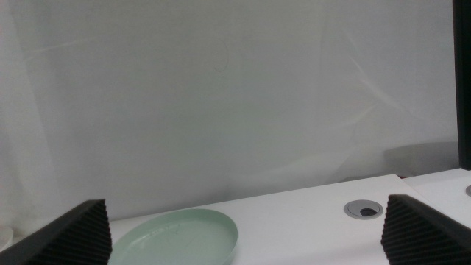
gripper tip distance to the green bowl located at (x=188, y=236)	41.3 cm
